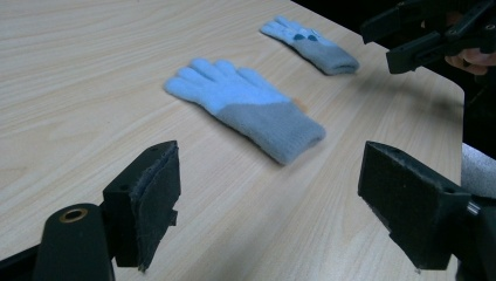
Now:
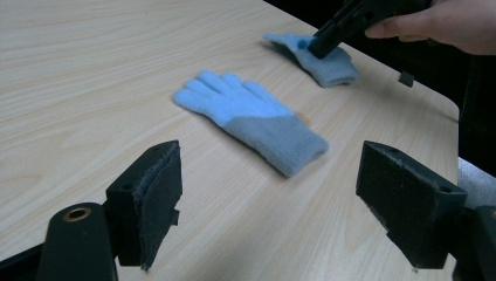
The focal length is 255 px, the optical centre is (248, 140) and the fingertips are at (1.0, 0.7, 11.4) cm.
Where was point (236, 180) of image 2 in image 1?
[229, 169]
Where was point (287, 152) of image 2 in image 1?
[281, 140]
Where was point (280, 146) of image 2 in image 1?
[274, 134]
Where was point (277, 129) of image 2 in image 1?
[272, 116]
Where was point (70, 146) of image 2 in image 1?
[57, 138]
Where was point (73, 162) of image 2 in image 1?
[59, 153]
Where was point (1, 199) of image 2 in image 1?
out of view
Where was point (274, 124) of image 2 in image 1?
[269, 111]
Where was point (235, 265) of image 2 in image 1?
[227, 255]
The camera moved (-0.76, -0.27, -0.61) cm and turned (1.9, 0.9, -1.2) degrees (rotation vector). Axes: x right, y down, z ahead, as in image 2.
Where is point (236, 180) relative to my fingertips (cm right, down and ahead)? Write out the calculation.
Match in image 1: (229, 169)
Lens distortion: small
Corrected for the turn = (229, 169) rotated by (-1.9, -0.9, 1.2) degrees = (224, 177)
Parallax in x = 224 - 236 = -12 px
Pixels from centre = 224 - 248 = -24 px
Depth = (focal length · move right - pixels from centre · move ahead) / parallax = (255 · (-0.76) - (-24) · (-0.61)) / (-12) = (-193.8 - 14.64) / (-12) = -208.44 / (-12) = 17.4 cm
Right of the camera = (x - centre x) · depth / focal length = (236 - 248) · 17.4 / 255 = -0.8 cm
Down from the camera = (y - centre y) · depth / focal length = (180 - 140) · 17.4 / 255 = 2.7 cm
Offset = (right, down, depth) - fingertips = (-0.8, 2.7, 17.4) - (1.0, 0.7, 11.4) = (-1.8, 2.0, 6.0) cm
Is that point where the fingertips would close? no
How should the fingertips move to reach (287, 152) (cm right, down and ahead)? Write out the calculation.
Match in image 1: (281, 140)
Lens distortion: small
Corrected for the turn = (281, 140) rotated by (-1.9, -0.9, 1.2) degrees = (277, 149)
Parallax in x = 277 - 287 = -10 px
Pixels from centre = 277 - 248 = 29 px
Depth = (focal length · move right - pixels from centre · move ahead) / parallax = (255 · (-0.76) - 29 · (-0.61)) / (-10) = (-193.8 - (-17.69)) / (-10) = -176.11 / (-10) = 17.6 cm
Right of the camera = (x - centre x) · depth / focal length = (287 - 248) · 17.6 / 255 = 2.7 cm
Down from the camera = (y - centre y) · depth / focal length = (152 - 140) · 17.6 / 255 = 0.8 cm
Offset = (right, down, depth) - fingertips = (2.7, 0.8, 17.6) - (1.0, 0.7, 11.4) = (1.7, 0.1, 6.2) cm
Is that point where the fingertips would close? no
